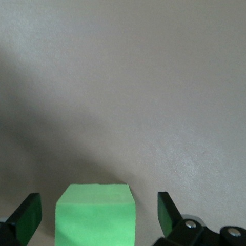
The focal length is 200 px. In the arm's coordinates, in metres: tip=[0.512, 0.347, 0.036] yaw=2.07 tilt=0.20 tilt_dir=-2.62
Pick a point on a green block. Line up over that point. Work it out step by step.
Green block: at (96, 215)
Going straight down, the gripper lands at: (100, 196)
Offset right in the picture ≈ -0.002 m
Offset up in the picture ≈ -0.009 m
Picture right, in the arm's axes = (cos(yaw), sin(yaw)) = (cos(2.07), sin(2.07)) = (-0.479, 0.878)
Picture up, in the arm's axes = (-sin(yaw), cos(yaw)) = (-0.878, -0.479)
Move = offset right × picture right + offset up × picture up = -0.002 × (-0.479, 0.878) + (-0.009) × (-0.878, -0.479) = (0.009, 0.003) m
Goal = tip + move = (0.512, 0.347) + (0.009, 0.003) = (0.521, 0.350) m
Distance to move = √(0.009² + 0.003²) = 0.009 m
Lined up to begin with (within 0.02 m)? 0.009 < 0.02, so yes
